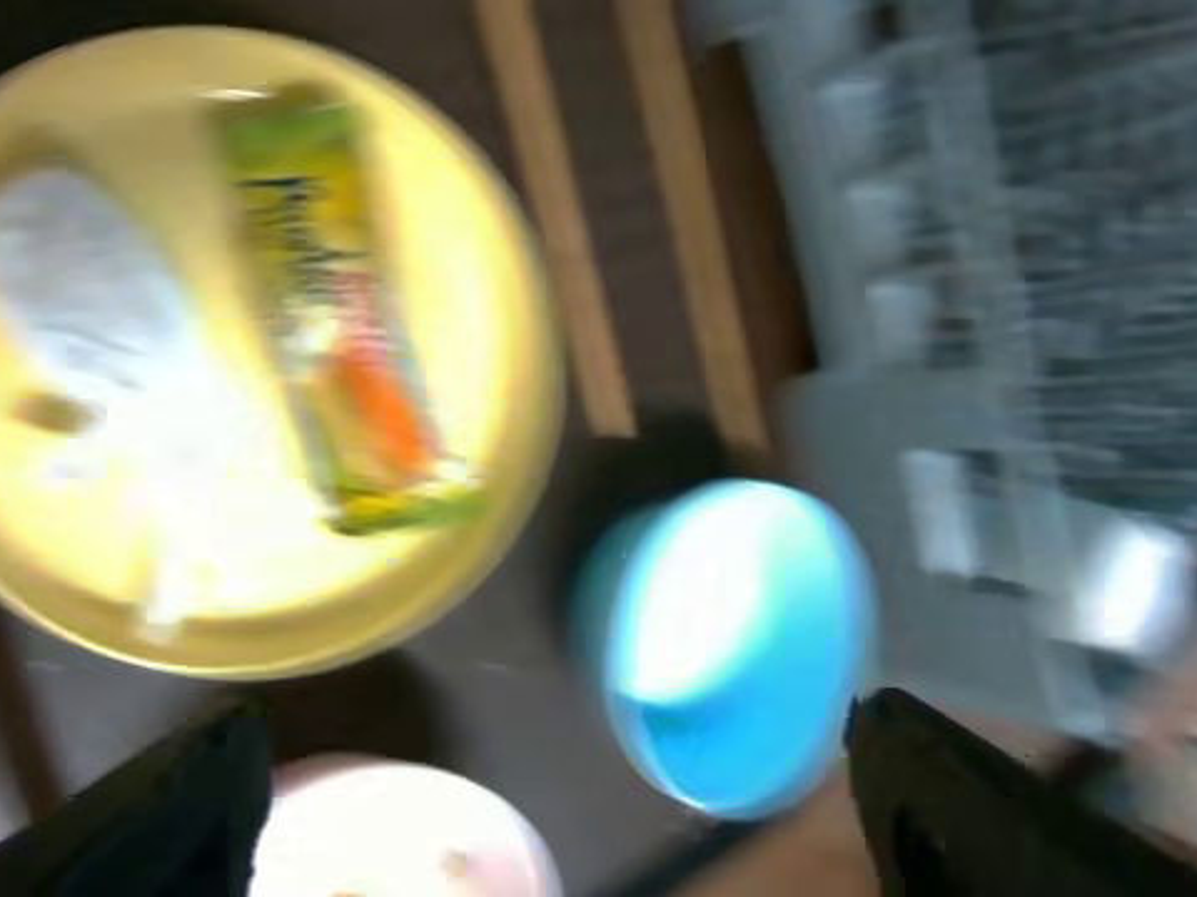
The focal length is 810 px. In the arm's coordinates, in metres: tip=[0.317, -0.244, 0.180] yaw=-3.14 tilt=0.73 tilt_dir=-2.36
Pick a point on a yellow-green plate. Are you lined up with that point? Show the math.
Yellow-green plate: pixel (315, 596)
Spot straight below the gripper: (234, 573)
Error right in the picture ≈ 0.025 m
Error up in the picture ≈ -0.008 m
Picture right, in the arm's axes = (cos(yaw), sin(yaw)) = (cos(-3.14), sin(-3.14)) = (-1.000, -0.002)
Picture up, in the arm's axes = (-sin(yaw), cos(yaw)) = (0.002, -1.000)
Move = error right × picture right + error up × picture up = 0.025 × (-1.000, -0.002) + (-0.008) × (0.002, -1.000) = (-0.025, 0.008) m
New position = tip + move = (0.317, -0.244) + (-0.025, 0.008) = (0.292, -0.236) m
Length of the move = √((-0.025)² + 0.008²) = 0.026 m
Lined up (within 0.02 m)? 0.026 ≥ 0.02, so no
